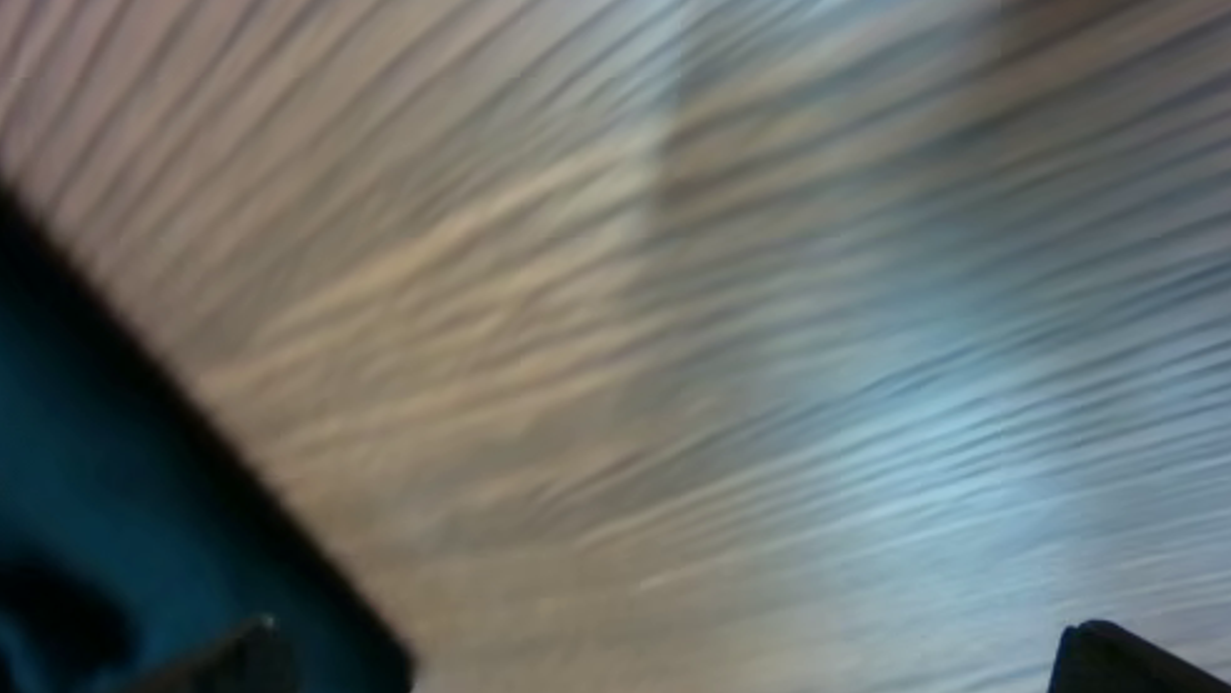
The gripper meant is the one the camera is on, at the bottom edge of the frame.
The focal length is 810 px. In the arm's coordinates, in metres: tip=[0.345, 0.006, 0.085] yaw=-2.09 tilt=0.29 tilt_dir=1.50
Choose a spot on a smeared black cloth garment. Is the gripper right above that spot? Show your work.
Smeared black cloth garment: pixel (88, 541)
Spot straight below the gripper: (792, 303)
Offset right in the picture ≈ -0.218 m
Offset up in the picture ≈ -0.108 m
Picture right, in the arm's axes = (cos(yaw), sin(yaw)) = (cos(-2.09), sin(-2.09)) = (-0.496, -0.868)
Picture up, in the arm's axes = (-sin(yaw), cos(yaw)) = (0.868, -0.496)
Move = offset right · picture right + offset up · picture up = -0.218 · (-0.496, -0.868) + (-0.108) · (0.868, -0.496) = (0.014, 0.243) m
Goal = tip + move = (0.345, 0.006) + (0.014, 0.243) = (0.359, 0.249) m
Length of the move = √(0.014² + 0.243²) = 0.243 m
Lined up (within 0.02 m)? 0.243 ≥ 0.02, so no
